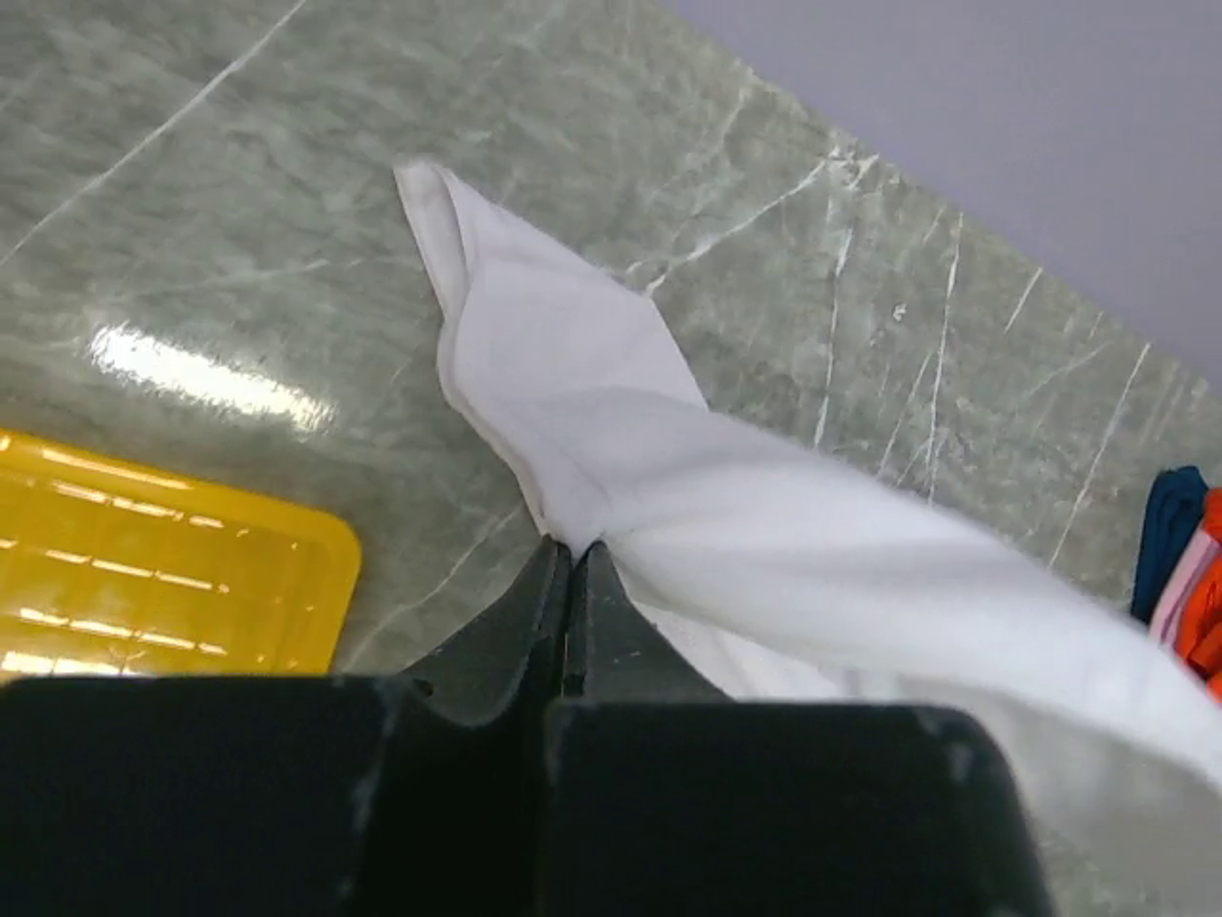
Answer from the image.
How far from the camera would you say the cloth at (1177, 491) is?
A) 15.5 centimeters B) 125.3 centimeters C) 31.1 centimeters D) 62.4 centimeters
D)
Give an estimate of the overall length of the cloth at (1177, 491).
A) 14.1 centimeters B) 9.8 centimeters
A)
